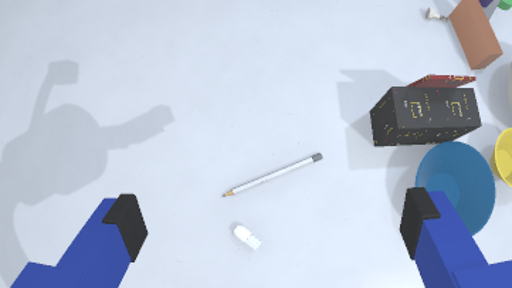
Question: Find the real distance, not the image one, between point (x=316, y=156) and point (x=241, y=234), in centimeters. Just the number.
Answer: 12.6

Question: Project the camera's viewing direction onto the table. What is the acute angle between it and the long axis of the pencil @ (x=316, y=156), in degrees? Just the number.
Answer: 71

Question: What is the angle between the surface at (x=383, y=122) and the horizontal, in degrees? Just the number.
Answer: 90

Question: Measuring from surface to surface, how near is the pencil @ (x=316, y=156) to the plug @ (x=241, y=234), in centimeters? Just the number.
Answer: 3.4

